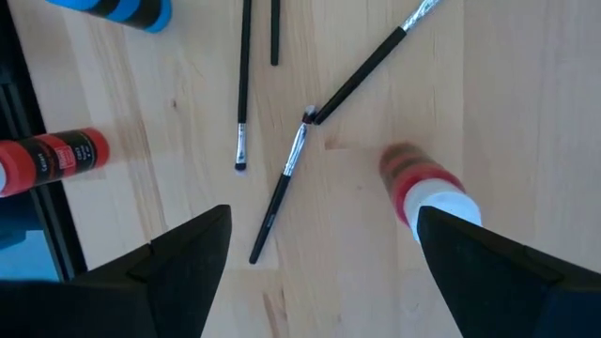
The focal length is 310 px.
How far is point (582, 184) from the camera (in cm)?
20.2
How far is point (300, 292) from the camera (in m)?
0.255
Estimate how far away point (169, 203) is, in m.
0.254
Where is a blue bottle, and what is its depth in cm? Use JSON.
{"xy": [145, 14], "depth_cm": 19.3}
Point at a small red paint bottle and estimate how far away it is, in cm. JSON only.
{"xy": [42, 159], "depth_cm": 19.5}
